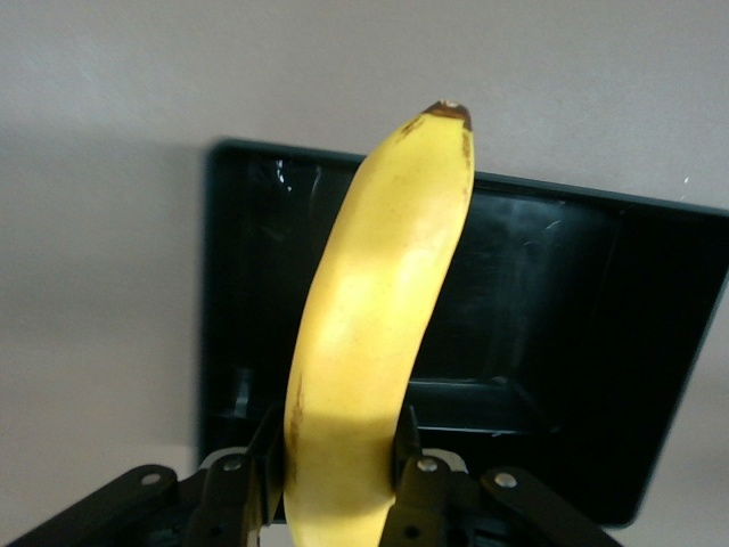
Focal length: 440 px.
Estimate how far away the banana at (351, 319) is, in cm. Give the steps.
Real span: about 3.5 cm
Edges: (304, 307), (422, 337)
Span in the image = sqrt((422 - 304)^2 + (337 - 307)^2) = 122 px
Distance = focal length * real span / span in the image = 440 * 3.5 / 122 = 12.6 cm
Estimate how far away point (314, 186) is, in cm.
32.7
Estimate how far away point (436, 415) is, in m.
0.39
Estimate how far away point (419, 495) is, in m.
0.10
